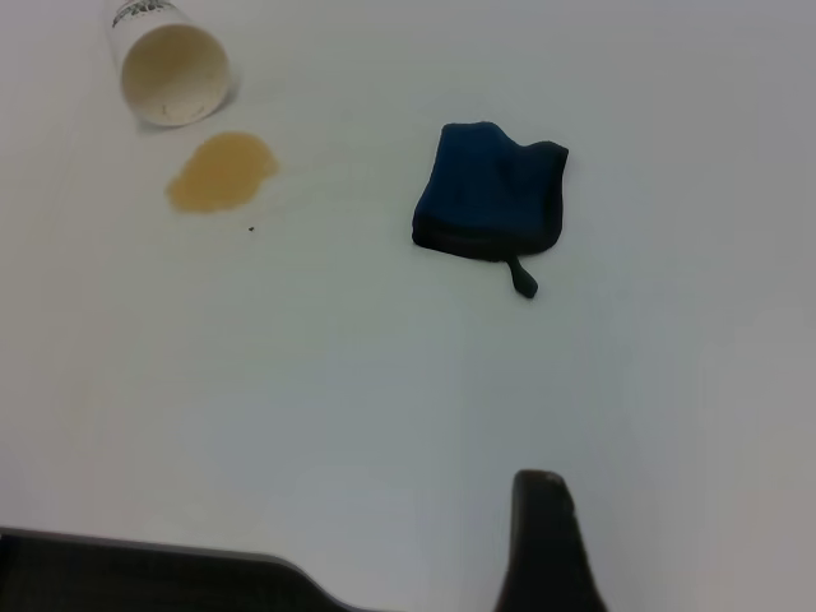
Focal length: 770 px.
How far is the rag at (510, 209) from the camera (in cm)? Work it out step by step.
Actual size ≈ 10.5 cm
Endpoints: (429, 182), (561, 227)
Size in pixels = √((561 − 429)² + (227 − 182)²) = 139 px
Depth = focal length × actual size ÷ size in pixels = 770 × 10.5 ÷ 139 = 58.2 cm
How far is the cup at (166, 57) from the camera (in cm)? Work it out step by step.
Actual size ≈ 8.4 cm
Endpoints: (116, 70), (220, 44)
Size in pixels = √((220 − 116)² + (70 − 44)²) = 107 px
Depth = focal length × actual size ÷ size in pixels = 770 × 8.4 ÷ 107 = 60.4 cm
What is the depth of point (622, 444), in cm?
49.5
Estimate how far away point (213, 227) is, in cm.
59.1
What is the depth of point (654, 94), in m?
0.659
